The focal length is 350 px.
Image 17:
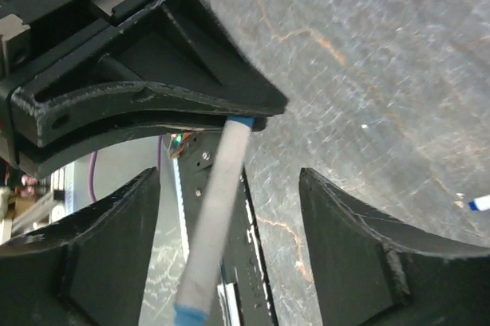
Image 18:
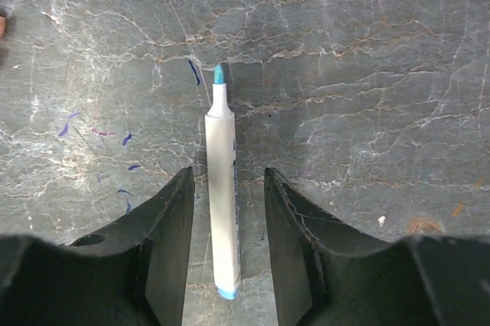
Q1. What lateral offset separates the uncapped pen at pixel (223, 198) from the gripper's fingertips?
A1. 0.1 inches to the left

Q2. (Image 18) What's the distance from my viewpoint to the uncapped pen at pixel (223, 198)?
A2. About 6.2 inches

